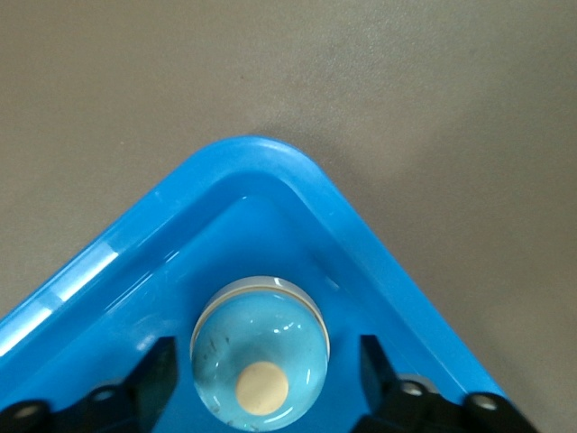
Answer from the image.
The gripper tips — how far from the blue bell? 3.1 cm
